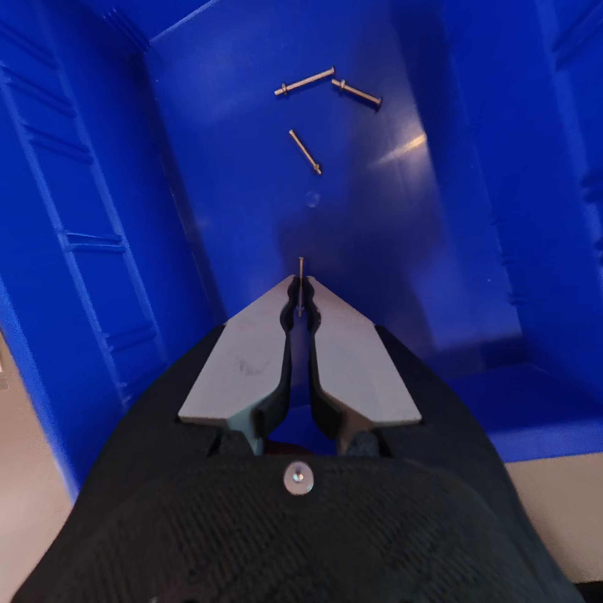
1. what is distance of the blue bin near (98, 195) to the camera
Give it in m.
From the viewpoint of this photo, the blue bin near (98, 195) is 0.127 m away.
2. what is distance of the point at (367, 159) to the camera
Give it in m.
From the viewpoint of this photo, the point at (367, 159) is 0.149 m away.
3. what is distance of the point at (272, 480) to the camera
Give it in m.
From the viewpoint of this photo, the point at (272, 480) is 0.049 m away.
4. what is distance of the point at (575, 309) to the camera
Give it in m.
From the viewpoint of this photo, the point at (575, 309) is 0.108 m away.
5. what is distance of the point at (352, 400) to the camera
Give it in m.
From the viewpoint of this photo, the point at (352, 400) is 0.069 m away.
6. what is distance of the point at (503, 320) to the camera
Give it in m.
From the viewpoint of this photo, the point at (503, 320) is 0.147 m away.
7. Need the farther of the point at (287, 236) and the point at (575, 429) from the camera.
Between the point at (287, 236) and the point at (575, 429), the greater distance from the camera belongs to the point at (287, 236).
